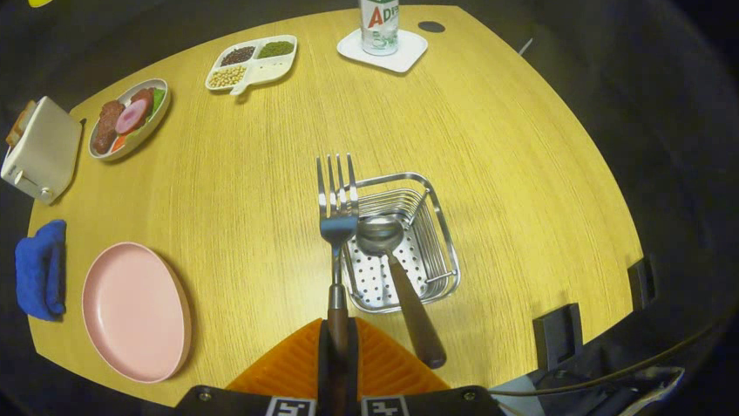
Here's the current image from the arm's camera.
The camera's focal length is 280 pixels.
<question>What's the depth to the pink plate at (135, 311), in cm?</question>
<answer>around 23.5 centimetres</answer>
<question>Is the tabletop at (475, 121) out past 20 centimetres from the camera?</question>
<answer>yes</answer>
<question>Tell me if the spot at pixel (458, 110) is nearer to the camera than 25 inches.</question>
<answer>yes</answer>
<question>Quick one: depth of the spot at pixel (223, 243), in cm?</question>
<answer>around 28.3 centimetres</answer>
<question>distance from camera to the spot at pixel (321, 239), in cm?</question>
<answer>around 28.5 centimetres</answer>
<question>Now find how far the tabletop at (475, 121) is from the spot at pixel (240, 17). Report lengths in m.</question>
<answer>around 0.576 metres</answer>
